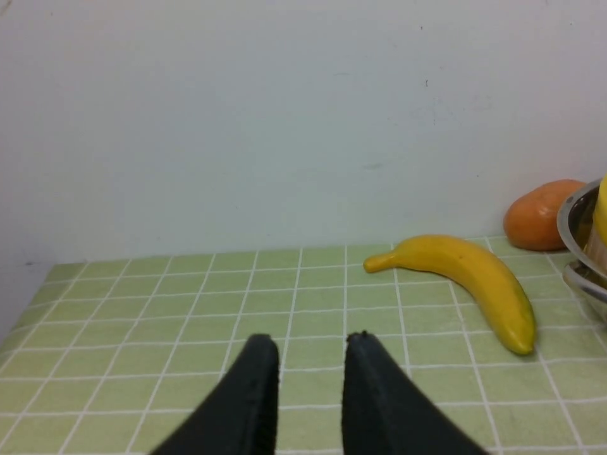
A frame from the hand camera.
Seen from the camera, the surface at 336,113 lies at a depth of 21.3 inches.
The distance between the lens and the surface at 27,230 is 24.3 inches.
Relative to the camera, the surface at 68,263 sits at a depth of 24.8 inches.
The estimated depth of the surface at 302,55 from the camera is 20.3 inches.
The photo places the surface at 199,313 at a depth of 20.3 inches.
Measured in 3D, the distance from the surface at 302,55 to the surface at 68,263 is 13.5 inches.
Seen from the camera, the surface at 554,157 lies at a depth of 21.9 inches.
